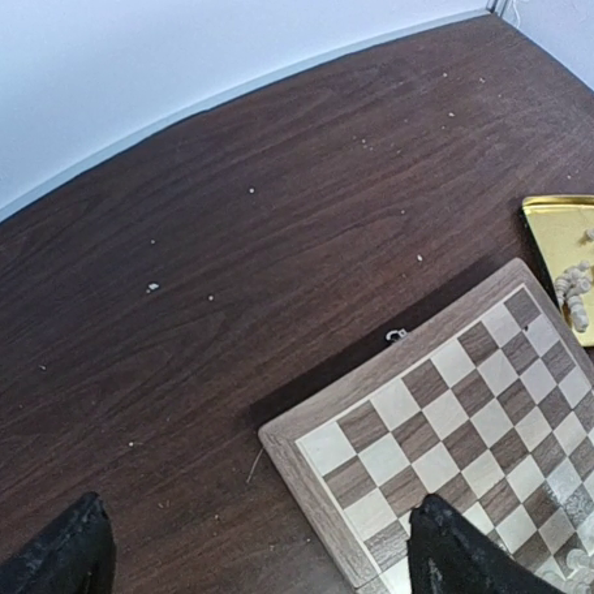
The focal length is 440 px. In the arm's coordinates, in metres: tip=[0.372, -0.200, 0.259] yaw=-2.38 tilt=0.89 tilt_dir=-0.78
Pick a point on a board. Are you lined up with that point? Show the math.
Board: at (486, 410)
Spot straight below the gripper: (272, 505)
Offset right in the image ≈ 0.174 m
Offset up in the image ≈ 0.062 m
Image right, in the arm's axes = (cos(yaw), sin(yaw)) = (cos(-2.38), sin(-2.38)) = (-0.724, -0.690)
Image up, in the arm's axes = (-sin(yaw), cos(yaw)) = (0.690, -0.724)
Move = offset right * image right + offset up * image up = 0.174 * (-0.724, -0.690) + 0.062 * (0.690, -0.724) = (-0.083, -0.165) m
Goal = tip + move = (0.372, -0.200) + (-0.083, -0.165) = (0.289, -0.365) m
Distance to move = sqrt((-0.083)^2 + (-0.165)^2) = 0.185 m
Lined up (within 0.02 m)? 0.185 >= 0.02, so no
